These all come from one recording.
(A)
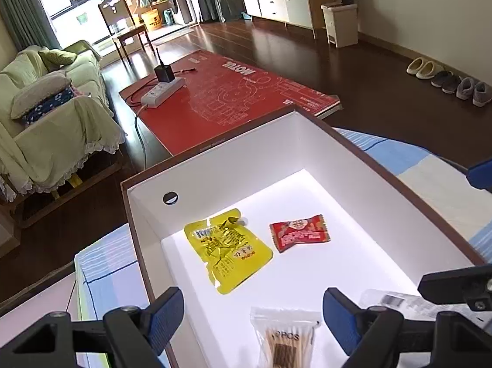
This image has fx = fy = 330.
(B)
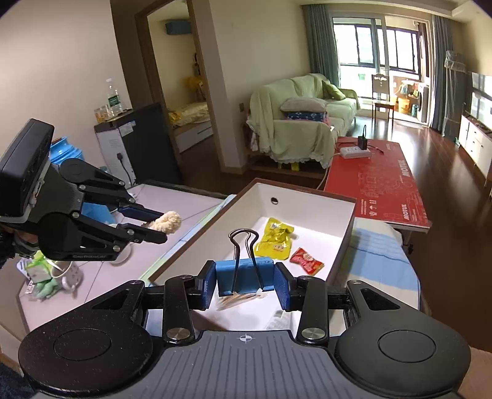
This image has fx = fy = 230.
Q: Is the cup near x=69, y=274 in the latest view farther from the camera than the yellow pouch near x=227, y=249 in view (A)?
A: Yes.
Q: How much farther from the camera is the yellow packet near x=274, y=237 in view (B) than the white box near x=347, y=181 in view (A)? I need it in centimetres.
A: 15.1
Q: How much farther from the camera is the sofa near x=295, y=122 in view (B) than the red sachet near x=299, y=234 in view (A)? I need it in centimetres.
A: 154.7
